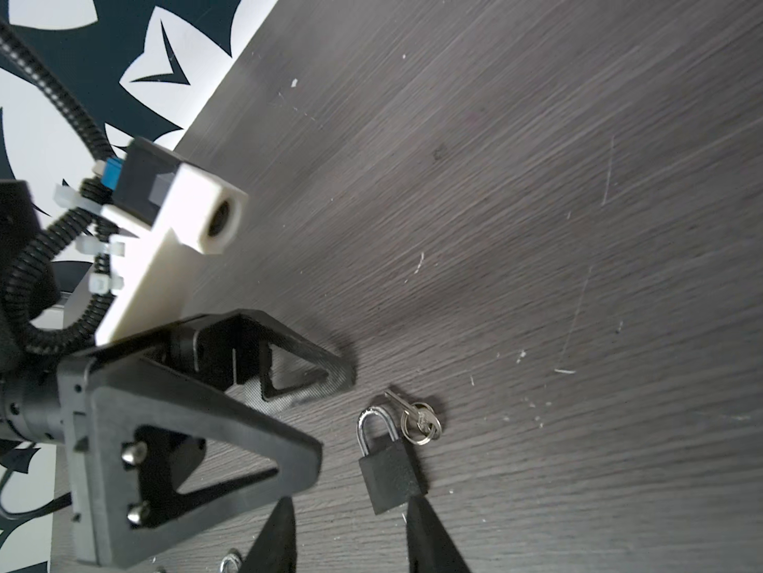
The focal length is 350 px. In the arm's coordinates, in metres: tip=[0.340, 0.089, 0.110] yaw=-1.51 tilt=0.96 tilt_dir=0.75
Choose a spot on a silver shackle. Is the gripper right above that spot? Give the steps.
Silver shackle: pixel (363, 427)
Where the gripper would land: (486, 464)
Gap right in the picture ≈ -0.073 m
Gap up in the picture ≈ 0.012 m
Picture right, in the arm's axes = (cos(yaw), sin(yaw)) = (cos(-1.51), sin(-1.51)) = (0.061, -0.998)
Picture up, in the arm's axes = (-sin(yaw), cos(yaw)) = (0.998, 0.061)
Move = gap right × picture right + gap up × picture up = -0.073 × (0.061, -0.998) + 0.012 × (0.998, 0.061) = (0.008, 0.074) m
Goal = tip + move = (0.340, 0.089) + (0.008, 0.074) = (0.348, 0.163) m
Distance to move = √(0.008² + 0.074²) = 0.074 m
Lined up (within 0.02 m)? 0.074 ≥ 0.02, so no
